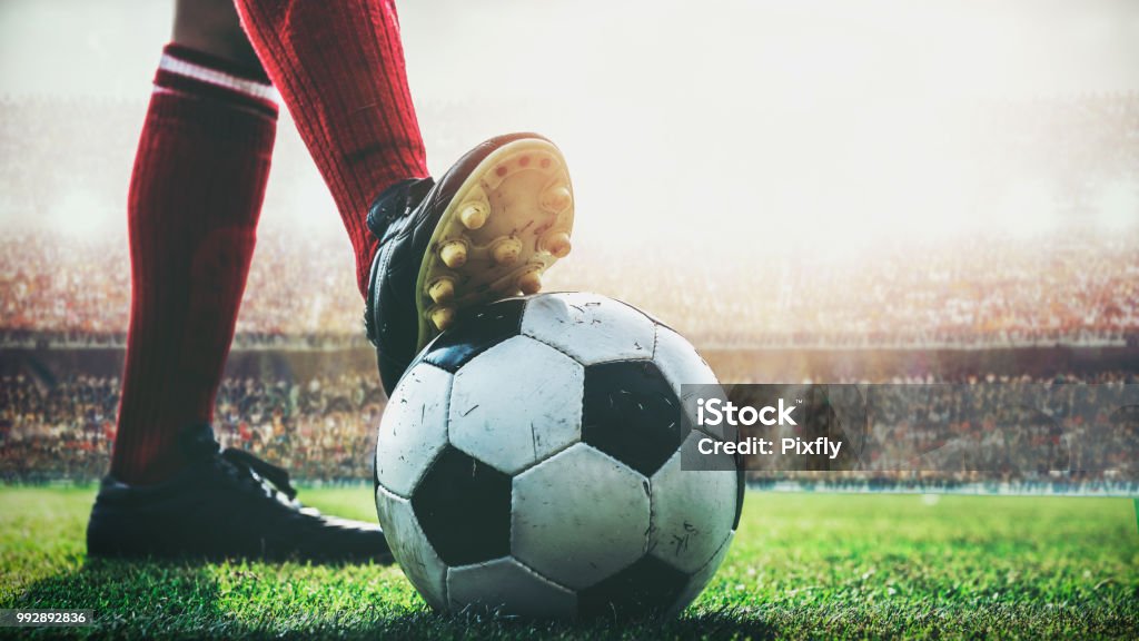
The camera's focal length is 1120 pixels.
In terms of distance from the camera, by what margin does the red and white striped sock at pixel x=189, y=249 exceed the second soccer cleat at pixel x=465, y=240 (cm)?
22.8 centimeters

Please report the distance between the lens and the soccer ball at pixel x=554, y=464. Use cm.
60.5 centimeters

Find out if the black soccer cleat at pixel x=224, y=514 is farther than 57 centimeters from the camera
yes

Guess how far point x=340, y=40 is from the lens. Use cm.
73.0 centimeters

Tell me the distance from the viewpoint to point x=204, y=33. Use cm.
89.5 centimeters

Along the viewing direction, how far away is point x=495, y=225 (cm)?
66.5 centimeters

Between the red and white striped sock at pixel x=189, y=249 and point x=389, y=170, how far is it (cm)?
24.4 centimeters

